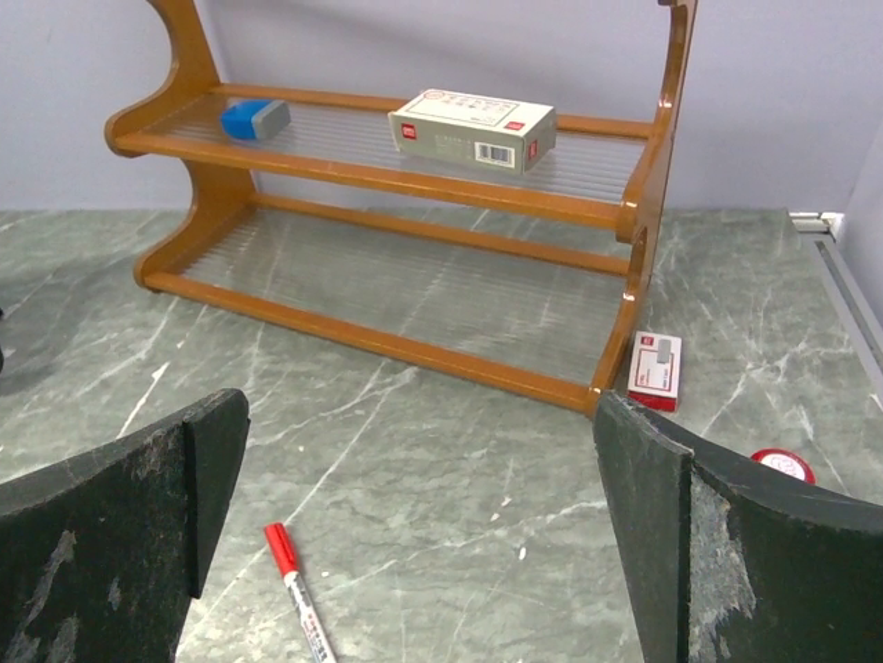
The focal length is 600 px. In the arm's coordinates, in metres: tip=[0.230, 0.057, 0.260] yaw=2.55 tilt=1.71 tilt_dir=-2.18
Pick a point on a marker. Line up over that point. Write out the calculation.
Marker: at (275, 532)
Spot straight below the gripper: below the picture
Gap right in the picture ~ -0.129 m
Gap up in the picture ~ 0.112 m
Picture right, in the arm's axes = (cos(yaw), sin(yaw)) = (cos(2.55), sin(2.55)) = (-0.830, 0.558)
Picture up, in the arm's axes = (-sin(yaw), cos(yaw)) = (-0.558, -0.830)
Move = gap right * picture right + gap up * picture up = -0.129 * (-0.830, 0.558) + 0.112 * (-0.558, -0.830) = (0.045, -0.165) m
New position = tip + move = (0.230, 0.057) + (0.045, -0.165) = (0.275, -0.108) m
Length of the move = sqrt(0.045**2 + (-0.165)**2) = 0.171 m
Lined up already (within 0.02 m)? 0.171 >= 0.02, so no
